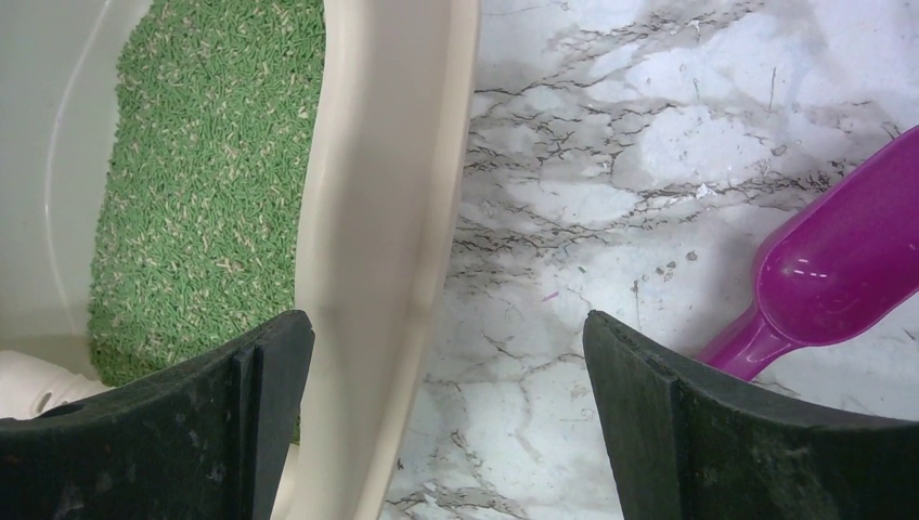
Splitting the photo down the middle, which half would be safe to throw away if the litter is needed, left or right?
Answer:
right
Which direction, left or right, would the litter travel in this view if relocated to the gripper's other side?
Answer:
right
